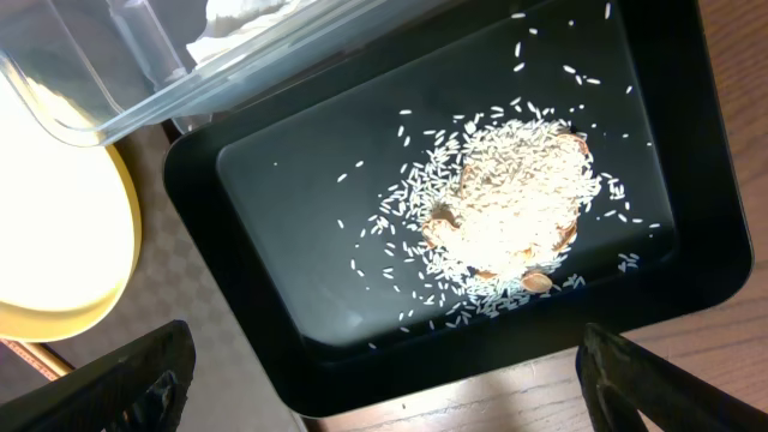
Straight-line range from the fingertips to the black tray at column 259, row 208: 7.1 in.
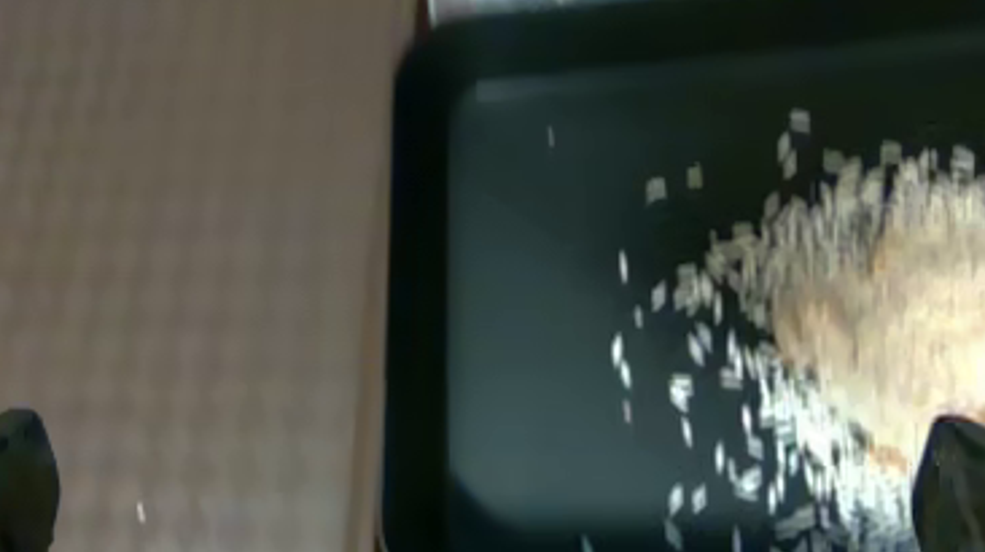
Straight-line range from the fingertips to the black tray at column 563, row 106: 9.4 in.
